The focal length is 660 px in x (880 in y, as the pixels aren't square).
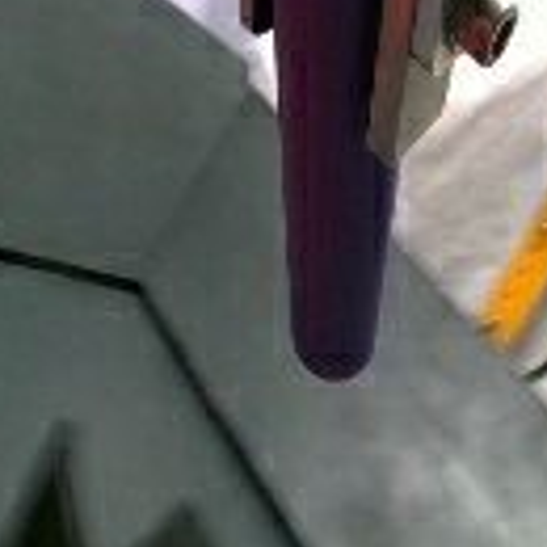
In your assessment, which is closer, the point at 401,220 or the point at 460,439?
the point at 460,439

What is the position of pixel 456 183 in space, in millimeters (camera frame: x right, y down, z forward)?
(183, -68, 648)

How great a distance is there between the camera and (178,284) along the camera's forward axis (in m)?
0.56

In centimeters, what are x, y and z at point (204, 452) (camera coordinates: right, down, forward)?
(-4.7, 9.2, 46.9)

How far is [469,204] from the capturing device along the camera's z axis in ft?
2.12

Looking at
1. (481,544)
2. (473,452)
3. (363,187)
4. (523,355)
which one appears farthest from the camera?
(523,355)

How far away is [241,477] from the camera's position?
0.48 metres

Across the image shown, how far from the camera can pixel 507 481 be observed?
1.537 feet

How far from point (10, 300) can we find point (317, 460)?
224 millimetres

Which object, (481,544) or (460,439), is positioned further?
(460,439)

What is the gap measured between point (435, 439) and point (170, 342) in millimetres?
216

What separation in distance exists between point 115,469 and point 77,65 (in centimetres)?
24.9

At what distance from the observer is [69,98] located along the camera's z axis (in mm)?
508

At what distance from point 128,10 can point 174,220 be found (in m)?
0.14

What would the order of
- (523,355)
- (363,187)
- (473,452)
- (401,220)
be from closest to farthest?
(363,187) → (473,452) → (523,355) → (401,220)

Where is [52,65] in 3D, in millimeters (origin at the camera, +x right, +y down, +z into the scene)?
(-167, -119, 496)

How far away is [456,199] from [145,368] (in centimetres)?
33.4

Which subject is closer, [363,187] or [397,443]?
[363,187]

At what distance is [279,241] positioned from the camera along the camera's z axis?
58.2 cm

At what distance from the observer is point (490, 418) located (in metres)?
0.49

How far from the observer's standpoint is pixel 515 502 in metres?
0.46

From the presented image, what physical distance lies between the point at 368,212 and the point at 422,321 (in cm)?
38.7

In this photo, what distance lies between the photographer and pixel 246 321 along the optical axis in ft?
1.77
